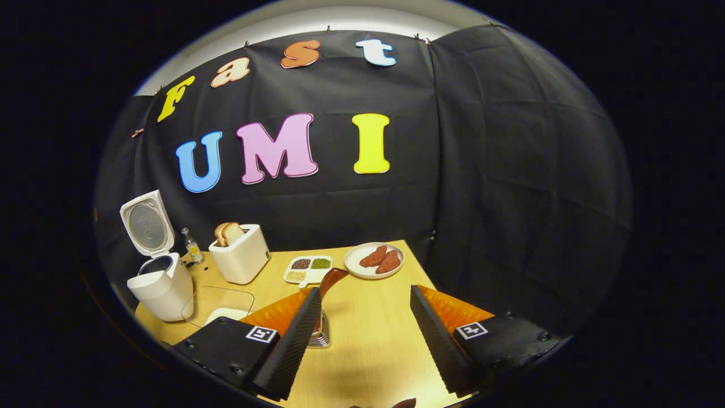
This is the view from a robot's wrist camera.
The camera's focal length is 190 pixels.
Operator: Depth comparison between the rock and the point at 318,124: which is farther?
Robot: I can't tell, because I don't see any rock.
Operator: Who is nearer to the camera, the point at 400,246 or the white toaster?
Robot: The white toaster is nearer the lens.
